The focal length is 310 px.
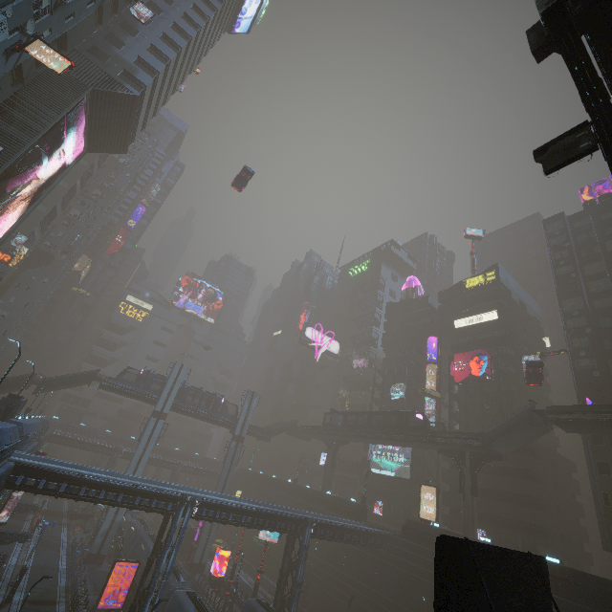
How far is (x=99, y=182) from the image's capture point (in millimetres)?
73438

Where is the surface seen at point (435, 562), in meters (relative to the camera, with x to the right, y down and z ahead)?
(3.85, 7.62, 9.09)

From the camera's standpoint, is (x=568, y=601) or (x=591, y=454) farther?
(x=591, y=454)

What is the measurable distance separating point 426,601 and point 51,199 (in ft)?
251

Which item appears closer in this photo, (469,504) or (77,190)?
(469,504)

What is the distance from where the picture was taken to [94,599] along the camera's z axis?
31.5 meters

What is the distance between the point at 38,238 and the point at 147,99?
118 feet

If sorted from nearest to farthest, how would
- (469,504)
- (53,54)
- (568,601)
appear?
1. (568,601)
2. (53,54)
3. (469,504)

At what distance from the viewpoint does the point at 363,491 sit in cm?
6278

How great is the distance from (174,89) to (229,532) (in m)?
82.8

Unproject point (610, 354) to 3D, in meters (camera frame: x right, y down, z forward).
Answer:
(37.88, 6.01, 38.06)

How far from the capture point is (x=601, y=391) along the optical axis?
36.0 metres

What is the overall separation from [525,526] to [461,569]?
133ft

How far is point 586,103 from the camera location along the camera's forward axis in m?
11.1

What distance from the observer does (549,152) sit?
11242 millimetres

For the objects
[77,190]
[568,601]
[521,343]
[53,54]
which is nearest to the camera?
[568,601]

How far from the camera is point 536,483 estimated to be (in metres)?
39.0

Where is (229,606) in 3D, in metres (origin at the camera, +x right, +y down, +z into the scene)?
(-8.73, 34.09, 34.69)

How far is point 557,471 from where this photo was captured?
143 ft

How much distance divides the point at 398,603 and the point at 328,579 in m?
11.5

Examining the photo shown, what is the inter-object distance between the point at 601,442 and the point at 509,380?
1301cm

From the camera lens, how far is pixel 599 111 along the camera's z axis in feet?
34.1

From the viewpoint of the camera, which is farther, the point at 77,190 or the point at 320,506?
the point at 77,190
